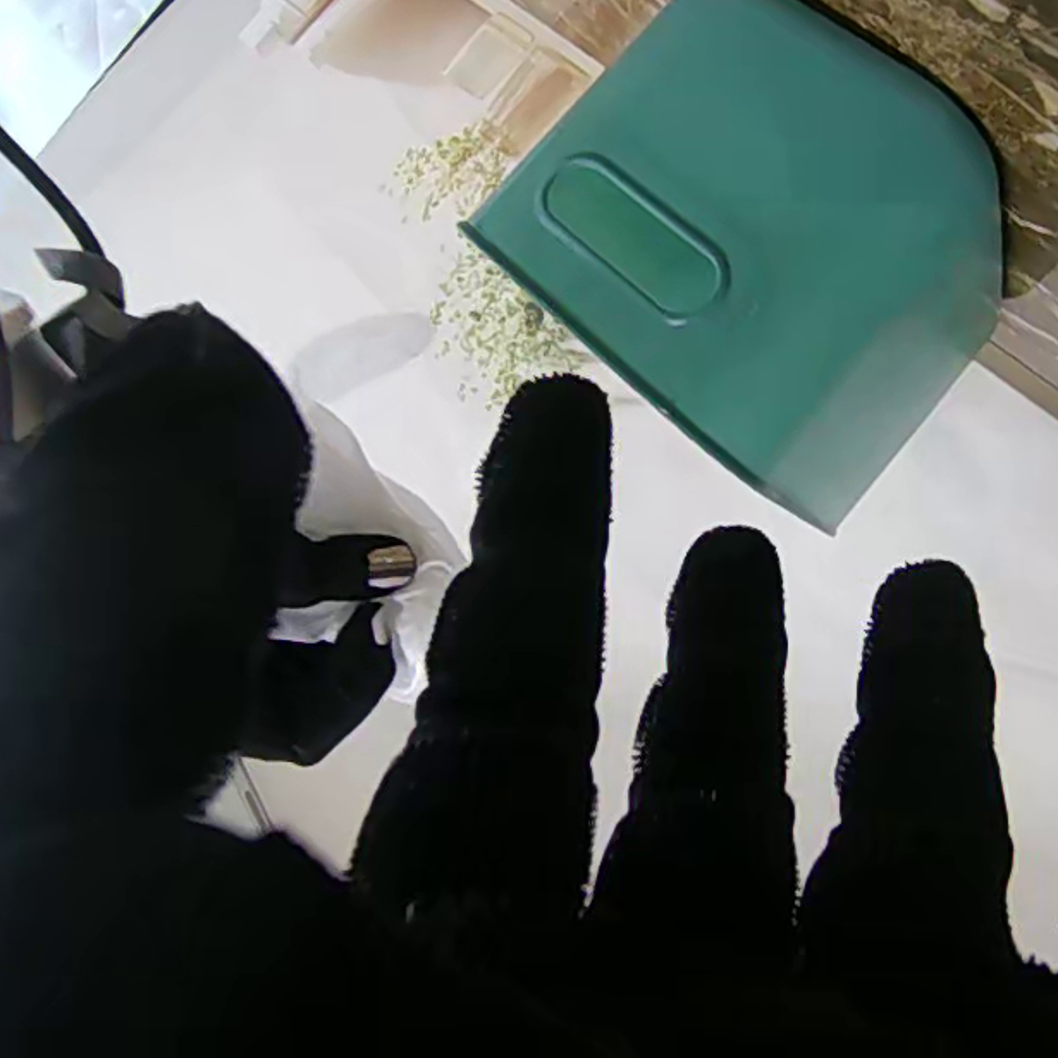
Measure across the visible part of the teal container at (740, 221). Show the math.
Physical size ≈ 14.2 cm
Edge pixels: (638, 389), (912, 70)
Size in pixels = √((912 - 638)² + (389 - 70)²) = 421 px
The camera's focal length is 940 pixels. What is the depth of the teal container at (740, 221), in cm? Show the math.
Depth = focal length · physical size / size in pixels = 940 · 14.2 / 421 = 31.7 cm
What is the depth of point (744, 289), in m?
0.313
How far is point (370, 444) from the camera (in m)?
0.833
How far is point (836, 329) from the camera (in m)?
0.324
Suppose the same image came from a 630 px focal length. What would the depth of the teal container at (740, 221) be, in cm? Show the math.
Depth = focal length · physical size / size in pixels = 630 · 14.2 / 421 = 21.2 cm
